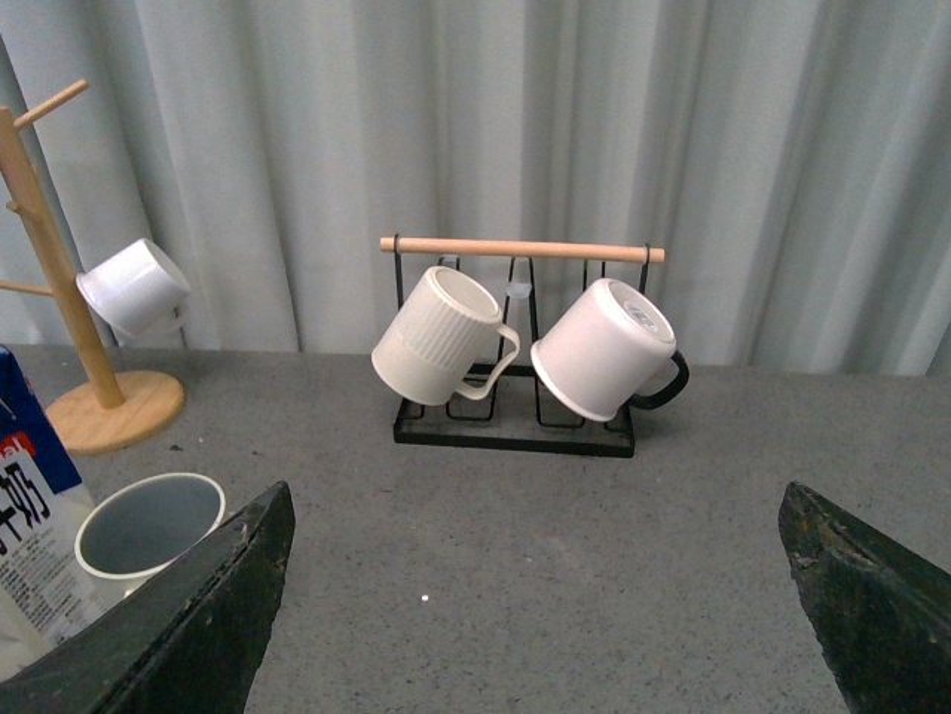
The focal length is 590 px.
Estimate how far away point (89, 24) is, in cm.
54.1
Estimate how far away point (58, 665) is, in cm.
6.1
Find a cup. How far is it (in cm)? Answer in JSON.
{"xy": [424, 356], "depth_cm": 48.9}
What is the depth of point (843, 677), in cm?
8.4
